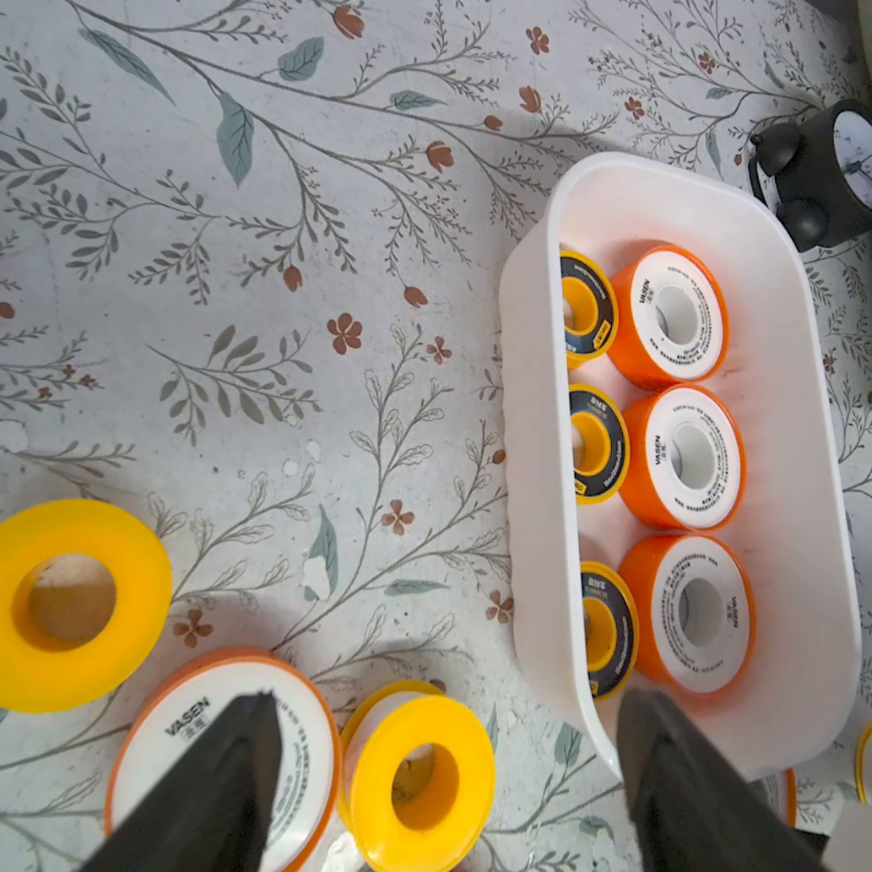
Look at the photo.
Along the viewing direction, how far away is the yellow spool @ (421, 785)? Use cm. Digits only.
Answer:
23
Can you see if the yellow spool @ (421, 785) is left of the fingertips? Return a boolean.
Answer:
True
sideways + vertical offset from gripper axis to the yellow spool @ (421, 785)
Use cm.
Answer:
2 to the left, 15 down
